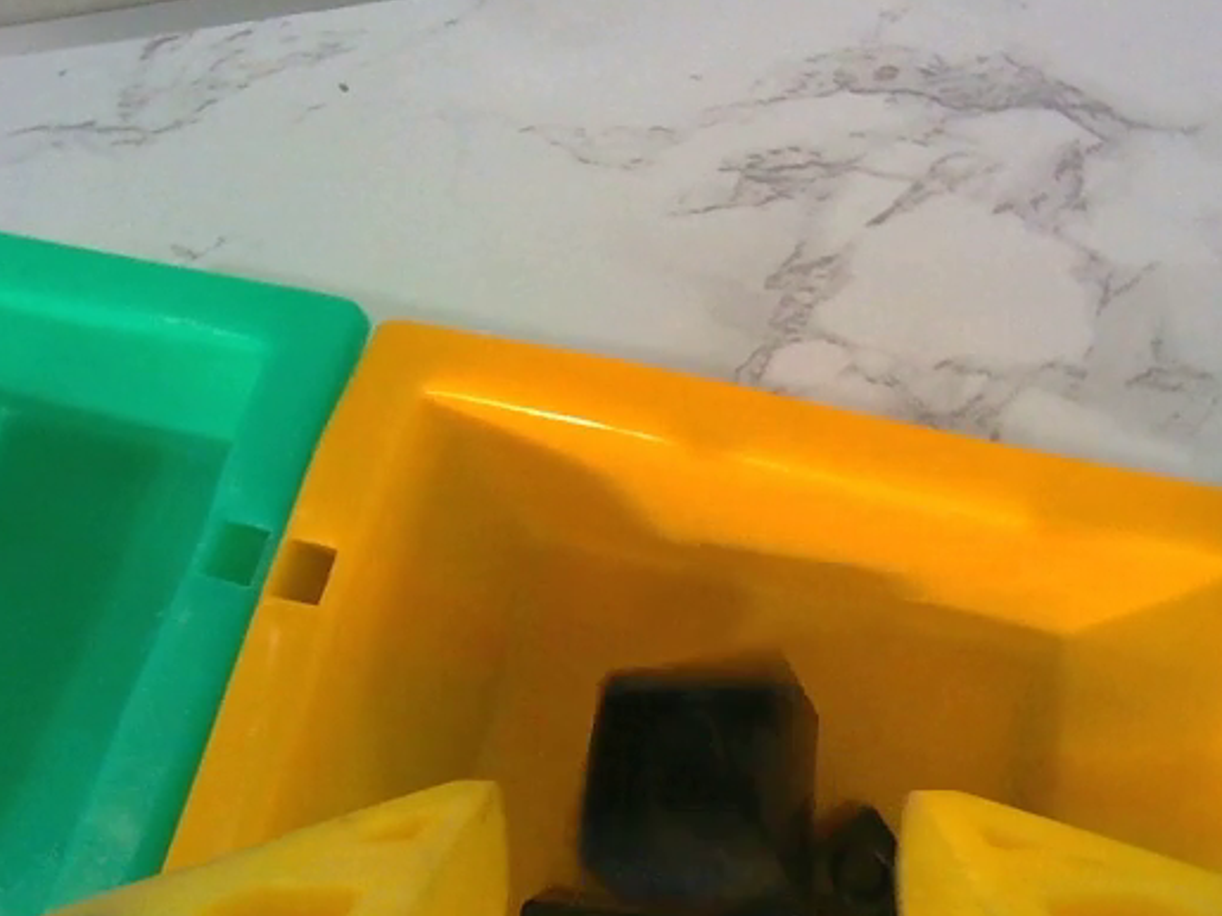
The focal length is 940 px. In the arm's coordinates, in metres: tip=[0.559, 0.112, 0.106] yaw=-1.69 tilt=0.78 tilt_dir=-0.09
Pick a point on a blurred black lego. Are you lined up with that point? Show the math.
Blurred black lego: pixel (696, 789)
Going straight down, the gripper lands at: (717, 828)
Error right in the picture ≈ -0.004 m
Error up in the picture ≈ 0.006 m
Picture right, in the arm's axes = (cos(yaw), sin(yaw)) = (cos(-1.69), sin(-1.69)) = (-0.119, -0.993)
Picture up, in the arm's axes = (-sin(yaw), cos(yaw)) = (0.993, -0.119)
Move = error right × picture right + error up × picture up = -0.004 × (-0.119, -0.993) + 0.006 × (0.993, -0.119) = (0.006, 0.003) m
Target = tip + move = (0.559, 0.112) + (0.006, 0.003) = (0.565, 0.115) m
Length of the move = √(0.006² + 0.003²) = 0.007 m
Lined up (within 0.02 m)? 0.007 < 0.02, so yes
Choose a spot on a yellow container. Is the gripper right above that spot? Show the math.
Yellow container: pixel (890, 563)
Going straight down, the gripper lands at: (717, 828)
Error right in the picture ≈ 0.026 m
Error up in the picture ≈ 0.037 m
Picture right, in the arm's axes = (cos(yaw), sin(yaw)) = (cos(-1.69), sin(-1.69)) = (-0.119, -0.993)
Picture up, in the arm's axes = (-sin(yaw), cos(yaw)) = (0.993, -0.119)
Move = error right × picture right + error up × picture up = 0.026 × (-0.119, -0.993) + 0.037 × (0.993, -0.119) = (0.034, -0.030) m
Target = tip + move = (0.559, 0.112) + (0.034, -0.030) = (0.593, 0.082) m
Length of the move = √(0.034² + (-0.030)²) = 0.045 m
Lined up (within 0.02 m)? 0.045 ≥ 0.02, so no
